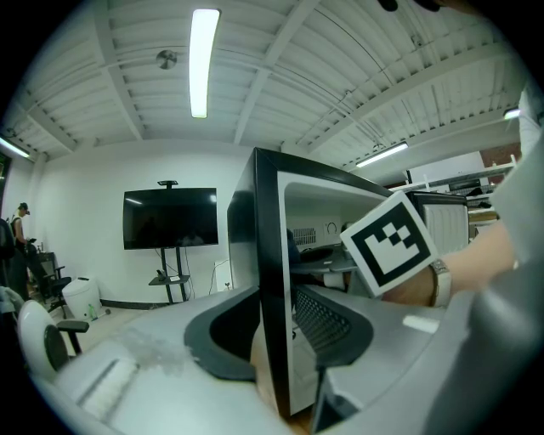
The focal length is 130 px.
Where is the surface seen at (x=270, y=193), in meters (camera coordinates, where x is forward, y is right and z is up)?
(0.109, -0.005, 0.024)

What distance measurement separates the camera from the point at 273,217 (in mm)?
108

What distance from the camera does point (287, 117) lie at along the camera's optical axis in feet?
5.791

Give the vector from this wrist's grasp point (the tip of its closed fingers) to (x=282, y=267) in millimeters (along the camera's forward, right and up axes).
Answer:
(1, -3, 13)

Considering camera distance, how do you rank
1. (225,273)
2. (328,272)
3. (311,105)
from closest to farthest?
(328,272)
(225,273)
(311,105)

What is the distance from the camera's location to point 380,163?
2.614m

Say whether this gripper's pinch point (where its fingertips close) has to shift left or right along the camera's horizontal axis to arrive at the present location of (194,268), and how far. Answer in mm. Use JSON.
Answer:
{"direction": "left", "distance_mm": 1206}

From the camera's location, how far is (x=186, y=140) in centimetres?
175.4

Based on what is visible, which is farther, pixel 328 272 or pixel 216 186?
pixel 216 186

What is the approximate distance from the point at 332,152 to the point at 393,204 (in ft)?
10.914

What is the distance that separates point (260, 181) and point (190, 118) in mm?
2458

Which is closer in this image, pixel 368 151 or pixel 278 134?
pixel 278 134

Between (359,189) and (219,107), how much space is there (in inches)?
87.47

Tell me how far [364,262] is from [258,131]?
8.547 feet

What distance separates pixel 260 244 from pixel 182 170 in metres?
2.340

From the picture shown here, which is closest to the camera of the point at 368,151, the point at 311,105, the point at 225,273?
the point at 225,273

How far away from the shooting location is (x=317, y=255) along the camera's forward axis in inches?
7.69

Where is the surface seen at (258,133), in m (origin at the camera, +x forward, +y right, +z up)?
(2.106, -0.329, 1.633)

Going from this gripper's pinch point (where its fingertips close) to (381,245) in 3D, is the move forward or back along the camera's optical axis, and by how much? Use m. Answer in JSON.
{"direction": "back", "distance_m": 0.024}

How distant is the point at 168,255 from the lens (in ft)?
4.850

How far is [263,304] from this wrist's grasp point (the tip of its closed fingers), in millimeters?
34

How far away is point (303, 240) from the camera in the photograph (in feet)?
1.235

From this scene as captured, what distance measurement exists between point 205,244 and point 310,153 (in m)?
2.686

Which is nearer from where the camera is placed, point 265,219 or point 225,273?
point 265,219

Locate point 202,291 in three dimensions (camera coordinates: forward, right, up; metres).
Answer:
(1.643, -1.112, -1.061)

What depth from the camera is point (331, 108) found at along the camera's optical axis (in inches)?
60.14

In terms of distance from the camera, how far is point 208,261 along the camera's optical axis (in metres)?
1.728
